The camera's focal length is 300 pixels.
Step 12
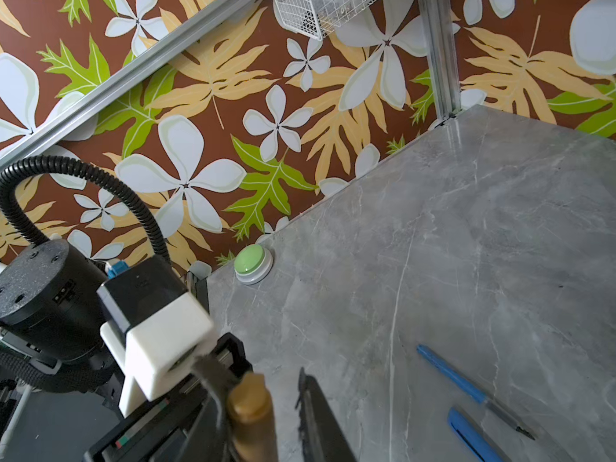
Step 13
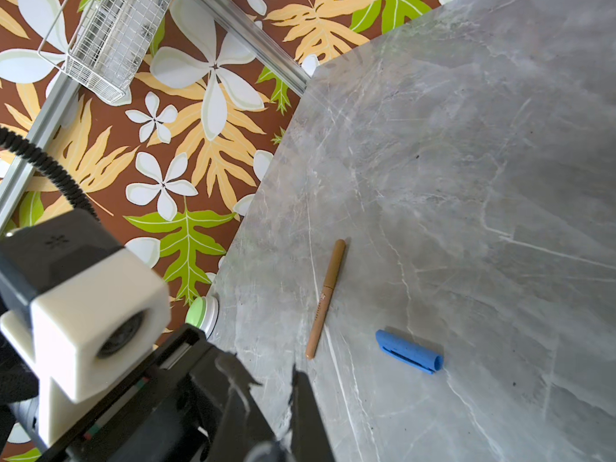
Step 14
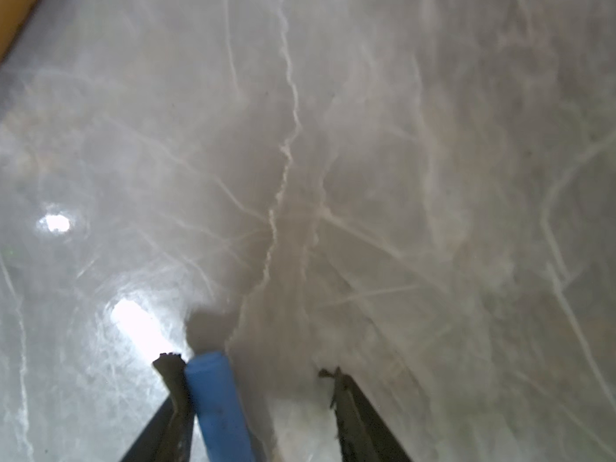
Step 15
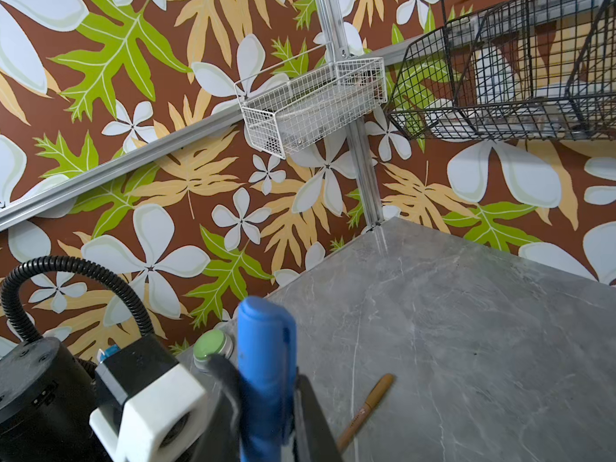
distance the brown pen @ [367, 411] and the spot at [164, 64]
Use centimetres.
66.3
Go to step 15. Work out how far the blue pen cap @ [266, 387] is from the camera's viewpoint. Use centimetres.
8.2
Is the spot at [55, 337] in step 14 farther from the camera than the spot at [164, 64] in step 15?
no
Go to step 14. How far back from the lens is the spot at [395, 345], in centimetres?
10.2
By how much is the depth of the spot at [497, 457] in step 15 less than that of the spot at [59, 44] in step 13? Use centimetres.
8.7
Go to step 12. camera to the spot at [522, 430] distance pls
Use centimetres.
32.2
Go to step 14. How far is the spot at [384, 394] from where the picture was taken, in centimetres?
10.4
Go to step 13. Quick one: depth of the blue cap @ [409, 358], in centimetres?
27.2
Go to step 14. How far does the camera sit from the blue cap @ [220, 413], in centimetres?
8.6
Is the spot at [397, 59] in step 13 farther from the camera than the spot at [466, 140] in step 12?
no
